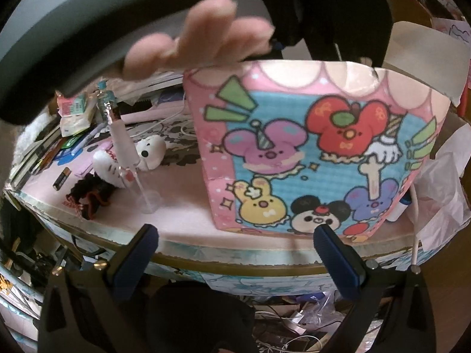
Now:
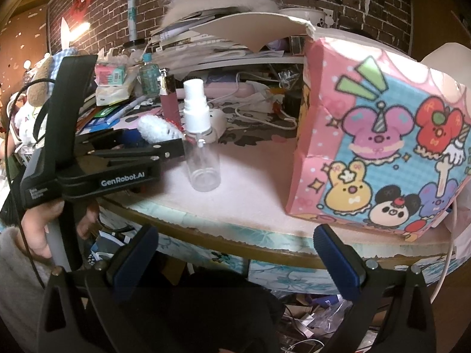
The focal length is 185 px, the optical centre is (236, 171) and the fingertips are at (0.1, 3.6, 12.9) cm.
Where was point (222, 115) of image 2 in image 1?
[160, 141]
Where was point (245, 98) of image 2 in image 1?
[192, 115]
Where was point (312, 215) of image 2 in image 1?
[237, 228]
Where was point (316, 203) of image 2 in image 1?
[234, 219]
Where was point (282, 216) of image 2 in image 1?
[214, 231]
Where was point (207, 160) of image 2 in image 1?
[146, 186]
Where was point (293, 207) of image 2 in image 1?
[218, 223]
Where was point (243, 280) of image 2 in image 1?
[208, 289]
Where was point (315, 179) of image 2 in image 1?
[224, 198]
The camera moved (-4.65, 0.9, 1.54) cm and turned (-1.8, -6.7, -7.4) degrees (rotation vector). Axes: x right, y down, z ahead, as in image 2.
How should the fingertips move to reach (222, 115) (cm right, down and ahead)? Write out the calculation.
Same point in image 1: (160, 141)
Lens distortion: too large to triangulate
Estimated depth ~ 23.5 cm
Right of the camera ~ -1.9 cm
Down from the camera ~ -7.3 cm
From the fingertips = (right, down, depth) - fingertips = (-1.9, -7.3, 23.5) - (0.1, 3.6, 12.9) = (-2.0, -10.9, 10.6) cm
Would closing now pinch that exact spot? no
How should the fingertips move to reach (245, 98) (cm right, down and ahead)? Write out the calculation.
Same point in image 1: (192, 115)
Lens distortion: too large to triangulate
Estimated depth ~ 32.9 cm
Right of the camera ~ 1.7 cm
Down from the camera ~ -13.7 cm
From the fingertips = (right, down, depth) - fingertips = (1.7, -13.7, 32.9) - (0.1, 3.6, 12.9) = (1.6, -17.3, 20.0) cm
Would closing now pinch that exact spot? no
